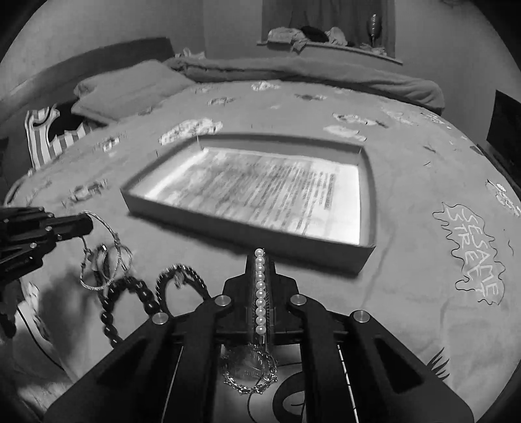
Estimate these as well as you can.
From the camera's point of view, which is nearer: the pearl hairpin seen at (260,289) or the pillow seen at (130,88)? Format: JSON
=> {"result": "pearl hairpin"}
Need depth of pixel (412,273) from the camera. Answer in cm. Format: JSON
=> {"result_cm": 13.9}
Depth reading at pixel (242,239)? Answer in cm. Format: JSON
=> {"result_cm": 17.3}
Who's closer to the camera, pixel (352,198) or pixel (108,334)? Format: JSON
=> {"result": "pixel (108,334)"}
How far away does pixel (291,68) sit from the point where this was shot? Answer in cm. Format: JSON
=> {"result_cm": 91.1}
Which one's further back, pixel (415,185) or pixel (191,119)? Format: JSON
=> {"result": "pixel (191,119)"}
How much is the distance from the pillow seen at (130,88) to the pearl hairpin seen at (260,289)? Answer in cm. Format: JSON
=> {"result_cm": 113.7}
